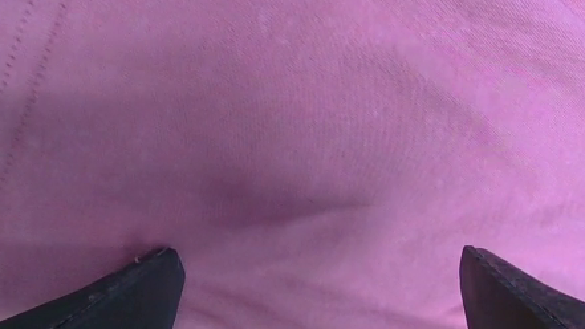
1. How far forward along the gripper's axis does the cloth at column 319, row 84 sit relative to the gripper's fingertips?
39 mm
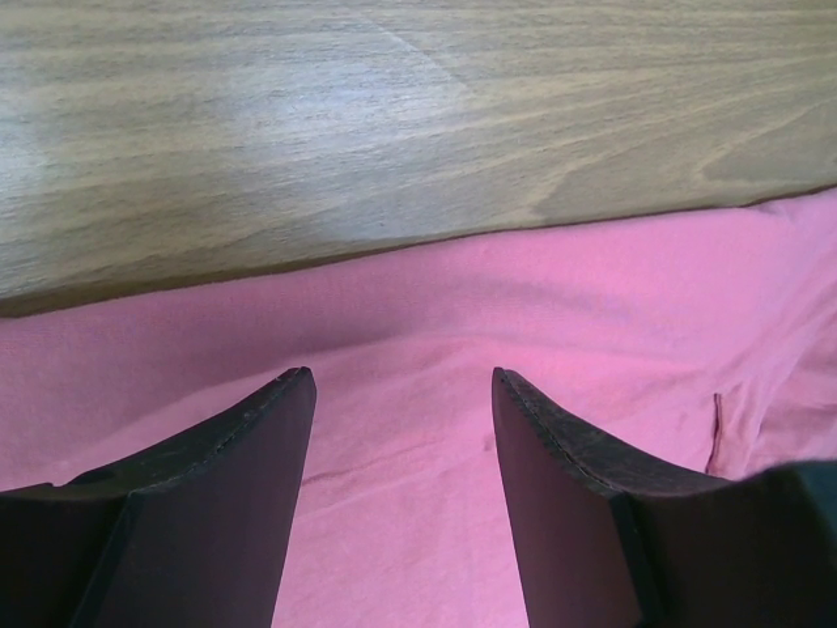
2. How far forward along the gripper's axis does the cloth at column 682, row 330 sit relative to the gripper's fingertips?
84 mm
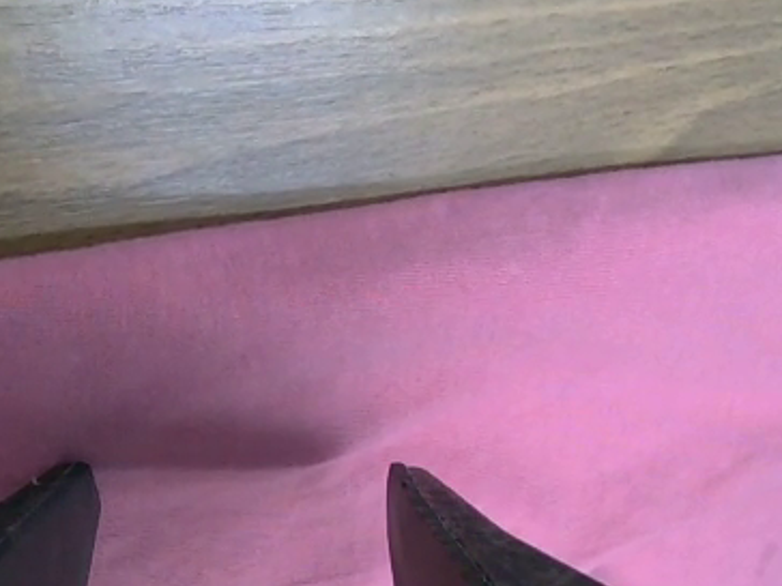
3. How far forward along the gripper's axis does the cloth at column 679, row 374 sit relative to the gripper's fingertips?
58 mm
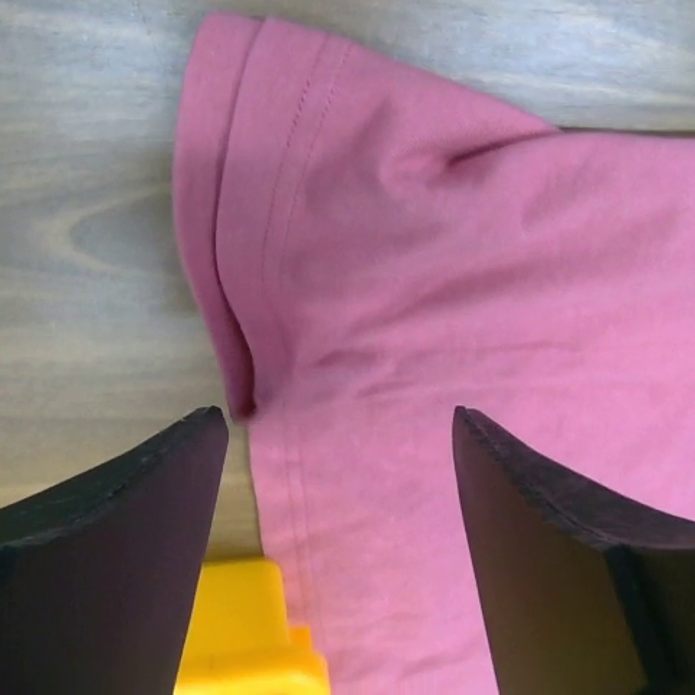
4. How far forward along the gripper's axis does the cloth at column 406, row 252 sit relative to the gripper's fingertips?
54 mm
